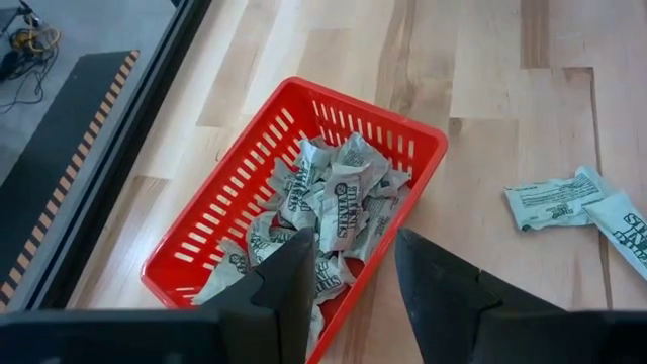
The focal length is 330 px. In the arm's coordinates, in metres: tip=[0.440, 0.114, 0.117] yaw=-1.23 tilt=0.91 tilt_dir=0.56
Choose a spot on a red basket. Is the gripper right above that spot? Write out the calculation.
Red basket: at (425, 137)
Going straight down, the gripper lands at: (376, 275)
Offset right in the image ≈ 0.032 m
Offset up in the image ≈ 0.068 m
Image right, in the arm's axes = (cos(yaw), sin(yaw)) = (cos(-1.23), sin(-1.23)) = (0.334, -0.942)
Image up, in the arm's axes = (-sin(yaw), cos(yaw)) = (0.942, 0.334)
Move = offset right × image right + offset up × image up = 0.032 × (0.334, -0.942) + 0.068 × (0.942, 0.334) = (0.075, -0.007) m
Goal = tip + move = (0.440, 0.114) + (0.075, -0.007) = (0.515, 0.107) m
Distance to move = √(0.075² + (-0.007)²) = 0.075 m
Lined up (within 0.02 m)? 0.075 ≥ 0.02, so no
